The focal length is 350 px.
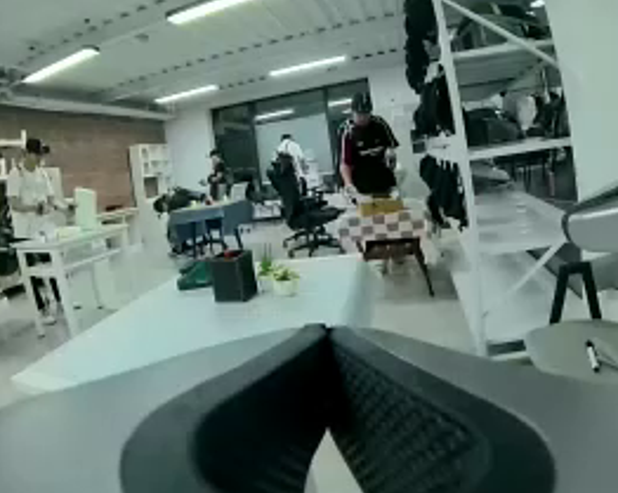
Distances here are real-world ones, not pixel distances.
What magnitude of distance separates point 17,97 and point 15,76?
0.277 metres

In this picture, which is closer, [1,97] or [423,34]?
[423,34]

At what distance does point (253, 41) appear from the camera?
4059 millimetres

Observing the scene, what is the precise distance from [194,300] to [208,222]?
3499mm

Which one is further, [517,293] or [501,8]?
[517,293]

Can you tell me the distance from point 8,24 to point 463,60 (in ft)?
13.113

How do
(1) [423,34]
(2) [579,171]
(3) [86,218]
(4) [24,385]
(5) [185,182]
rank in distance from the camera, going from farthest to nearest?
(5) [185,182] > (3) [86,218] > (1) [423,34] > (2) [579,171] > (4) [24,385]

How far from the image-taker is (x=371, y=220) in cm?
241.9

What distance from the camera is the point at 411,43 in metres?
1.809

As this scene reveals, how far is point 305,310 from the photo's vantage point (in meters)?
0.816

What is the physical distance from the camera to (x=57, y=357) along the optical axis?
685 mm

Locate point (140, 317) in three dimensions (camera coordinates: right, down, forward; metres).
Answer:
(-0.428, 0.193, 0.888)

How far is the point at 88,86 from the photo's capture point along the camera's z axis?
423.1 cm

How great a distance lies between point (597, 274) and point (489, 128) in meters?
1.262

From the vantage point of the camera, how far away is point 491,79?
70.77 inches

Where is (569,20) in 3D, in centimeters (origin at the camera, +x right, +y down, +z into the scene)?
(93.7, -75.4, 90.6)

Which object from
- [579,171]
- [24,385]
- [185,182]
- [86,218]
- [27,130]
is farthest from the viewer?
[185,182]

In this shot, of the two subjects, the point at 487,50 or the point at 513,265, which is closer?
the point at 487,50

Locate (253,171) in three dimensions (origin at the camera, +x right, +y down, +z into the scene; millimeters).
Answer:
(-783, -1038, 4859)

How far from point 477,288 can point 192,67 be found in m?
4.466

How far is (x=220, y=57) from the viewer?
419.7cm

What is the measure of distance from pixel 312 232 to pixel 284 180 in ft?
2.226

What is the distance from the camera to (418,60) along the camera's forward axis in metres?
1.878
